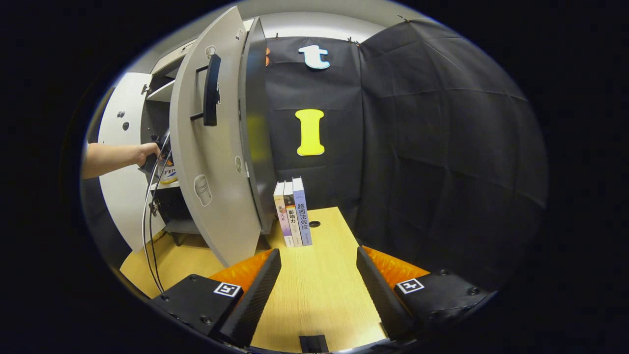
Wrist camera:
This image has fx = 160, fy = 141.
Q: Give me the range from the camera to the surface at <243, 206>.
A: about 13.4 in
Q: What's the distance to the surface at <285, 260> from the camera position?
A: about 17.9 in
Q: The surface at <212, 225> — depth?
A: about 7.5 in
